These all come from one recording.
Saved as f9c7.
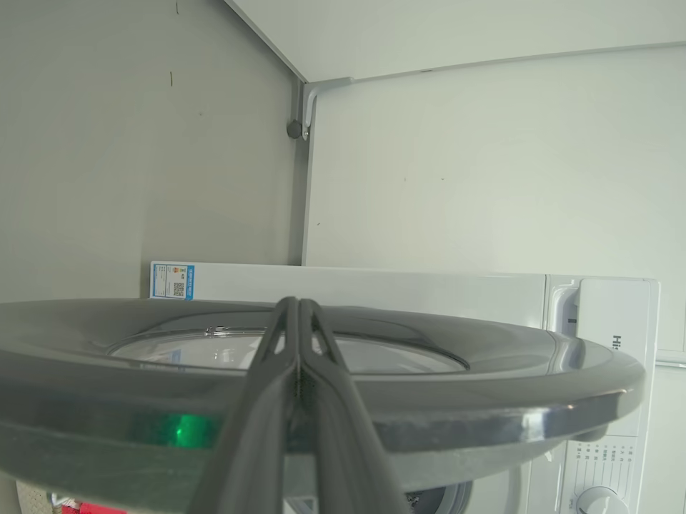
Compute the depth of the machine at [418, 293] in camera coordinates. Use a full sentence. The depth of the machine at [418, 293] is 46.8 centimeters.
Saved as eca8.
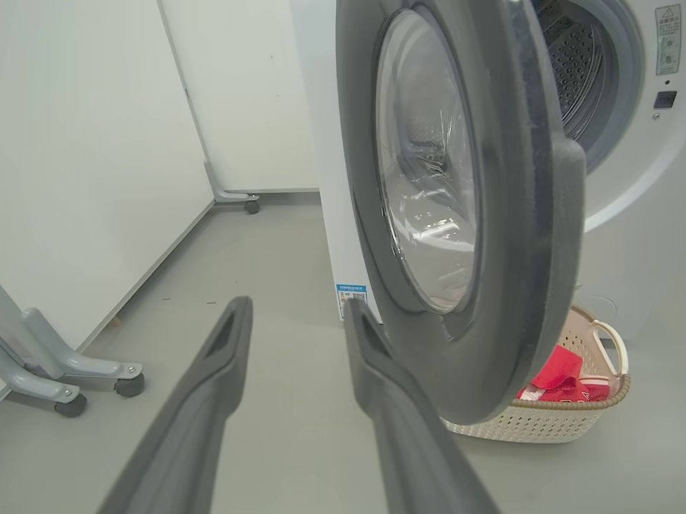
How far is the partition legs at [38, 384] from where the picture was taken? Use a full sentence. The scene depth at the partition legs at [38, 384] is 63.1 centimeters.
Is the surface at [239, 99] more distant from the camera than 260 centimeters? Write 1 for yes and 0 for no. 0
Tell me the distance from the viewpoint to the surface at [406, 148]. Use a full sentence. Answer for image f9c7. The camera's distance to the surface at [406, 148] comes out to 103.0 centimeters.
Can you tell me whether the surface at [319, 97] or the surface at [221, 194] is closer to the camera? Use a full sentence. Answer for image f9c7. In the comparison between the surface at [319, 97] and the surface at [221, 194], the closer to the camera is the surface at [221, 194].
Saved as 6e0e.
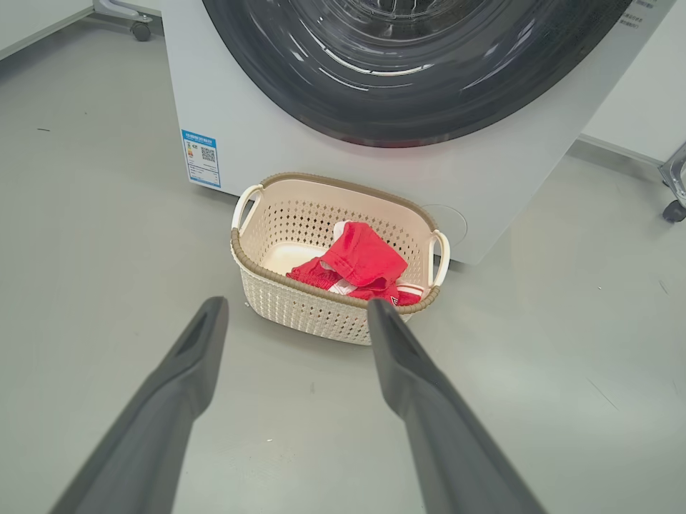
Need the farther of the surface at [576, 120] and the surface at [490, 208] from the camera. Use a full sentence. Comparing the surface at [490, 208] and the surface at [576, 120], the more distant object is the surface at [490, 208].
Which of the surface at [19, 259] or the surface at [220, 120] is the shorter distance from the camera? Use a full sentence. Of the surface at [19, 259] and the surface at [220, 120], the shallower in depth is the surface at [19, 259].
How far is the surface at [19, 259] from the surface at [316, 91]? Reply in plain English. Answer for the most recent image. Straight-line distance, the surface at [19, 259] to the surface at [316, 91]: 46.2 centimeters.
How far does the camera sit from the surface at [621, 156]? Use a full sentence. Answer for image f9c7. The distance between the lens and the surface at [621, 156] is 87.2 centimeters.
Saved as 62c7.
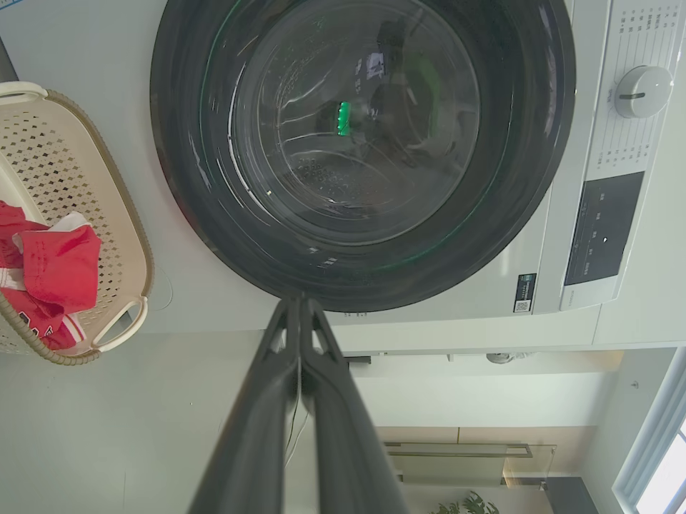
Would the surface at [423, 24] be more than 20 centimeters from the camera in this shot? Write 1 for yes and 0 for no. 1
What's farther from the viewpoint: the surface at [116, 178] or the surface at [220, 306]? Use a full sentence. Between the surface at [220, 306] and the surface at [116, 178], the one that lies farther from the camera is the surface at [220, 306].
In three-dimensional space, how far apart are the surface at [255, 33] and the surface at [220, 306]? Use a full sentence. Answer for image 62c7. The direct distance between the surface at [255, 33] and the surface at [220, 306] works out to 37.4 centimeters.
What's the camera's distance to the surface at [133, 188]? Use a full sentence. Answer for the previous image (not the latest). As far as I can tell, the surface at [133, 188] is 56.2 centimeters from the camera.
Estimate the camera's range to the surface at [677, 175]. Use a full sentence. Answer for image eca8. Seen from the camera, the surface at [677, 175] lies at a depth of 51.5 centimeters.
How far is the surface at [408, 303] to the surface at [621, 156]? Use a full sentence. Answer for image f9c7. distance from the surface at [408, 303] to the surface at [621, 156] is roughly 74.8 centimeters
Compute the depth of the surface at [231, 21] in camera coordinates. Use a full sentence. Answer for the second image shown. The scene depth at the surface at [231, 21] is 100.2 centimeters.
